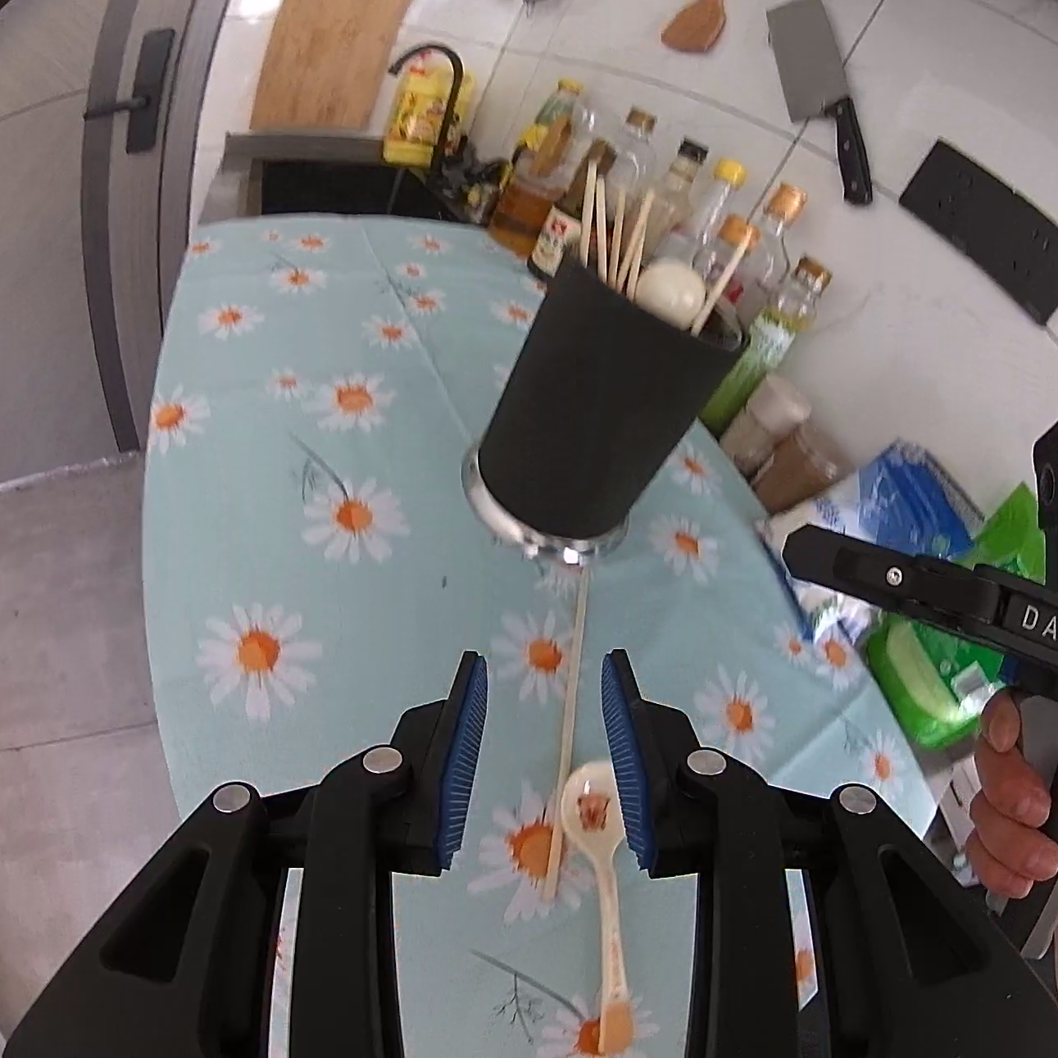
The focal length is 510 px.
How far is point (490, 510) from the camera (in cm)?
31.1
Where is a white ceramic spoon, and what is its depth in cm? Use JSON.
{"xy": [588, 808], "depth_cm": 22.2}
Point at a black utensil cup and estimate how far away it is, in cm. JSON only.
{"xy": [606, 386], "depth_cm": 22.8}
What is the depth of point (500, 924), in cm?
17.5
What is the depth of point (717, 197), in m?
0.410
